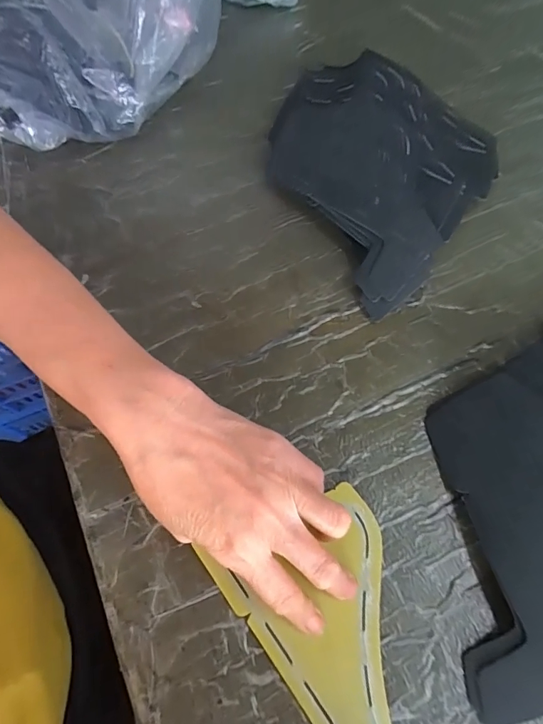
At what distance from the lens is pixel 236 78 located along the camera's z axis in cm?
46.3

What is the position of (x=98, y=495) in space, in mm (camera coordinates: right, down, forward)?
(-114, 88, 272)

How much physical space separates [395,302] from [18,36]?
15.28 inches

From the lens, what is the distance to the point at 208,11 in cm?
42.4

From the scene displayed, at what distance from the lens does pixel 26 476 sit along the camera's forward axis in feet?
1.20

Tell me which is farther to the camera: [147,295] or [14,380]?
[14,380]

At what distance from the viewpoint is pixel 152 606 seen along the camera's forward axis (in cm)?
24.6

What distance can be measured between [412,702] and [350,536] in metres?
0.09

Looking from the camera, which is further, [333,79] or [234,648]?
[333,79]

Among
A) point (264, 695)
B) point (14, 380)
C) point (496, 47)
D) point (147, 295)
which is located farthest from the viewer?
point (14, 380)

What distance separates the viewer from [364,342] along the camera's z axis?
324mm

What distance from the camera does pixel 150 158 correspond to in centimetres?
40.2

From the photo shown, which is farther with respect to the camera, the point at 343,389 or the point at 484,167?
the point at 484,167

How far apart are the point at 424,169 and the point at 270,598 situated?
349mm

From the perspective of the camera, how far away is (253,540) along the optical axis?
204mm

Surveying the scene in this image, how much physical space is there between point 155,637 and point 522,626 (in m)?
0.21

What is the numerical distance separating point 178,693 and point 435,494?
192mm

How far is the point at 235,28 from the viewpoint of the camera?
1.616 ft

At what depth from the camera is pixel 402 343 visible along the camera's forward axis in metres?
0.32

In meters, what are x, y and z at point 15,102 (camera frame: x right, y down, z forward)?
(-0.239, -0.243, 0.386)

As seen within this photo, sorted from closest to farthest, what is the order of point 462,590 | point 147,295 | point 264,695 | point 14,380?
point 264,695
point 462,590
point 147,295
point 14,380

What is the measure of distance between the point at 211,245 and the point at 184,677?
307 mm

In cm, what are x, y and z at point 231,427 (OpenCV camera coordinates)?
(-2.1, 3.5, 22.3)
